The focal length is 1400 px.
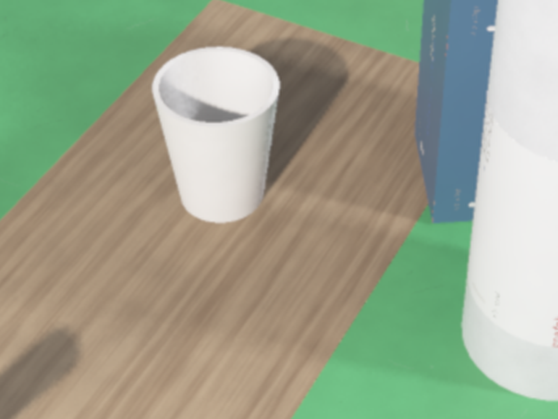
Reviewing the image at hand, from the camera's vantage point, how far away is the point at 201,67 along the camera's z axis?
2.505 feet

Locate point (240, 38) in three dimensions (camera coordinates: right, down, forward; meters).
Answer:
(-0.025, -0.109, 0.894)

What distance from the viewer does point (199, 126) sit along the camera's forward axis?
0.716 metres

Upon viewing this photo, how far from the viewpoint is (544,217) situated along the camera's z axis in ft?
1.979

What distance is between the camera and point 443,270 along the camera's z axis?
74.8 centimetres

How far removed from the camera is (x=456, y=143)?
73.1cm

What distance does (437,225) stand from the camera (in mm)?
772

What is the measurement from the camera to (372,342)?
71.4cm

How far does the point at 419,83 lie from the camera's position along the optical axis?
79.1 cm

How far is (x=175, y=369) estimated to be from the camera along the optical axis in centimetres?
70.3

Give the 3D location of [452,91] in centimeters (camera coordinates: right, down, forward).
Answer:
(8.7, -6.0, 70.6)
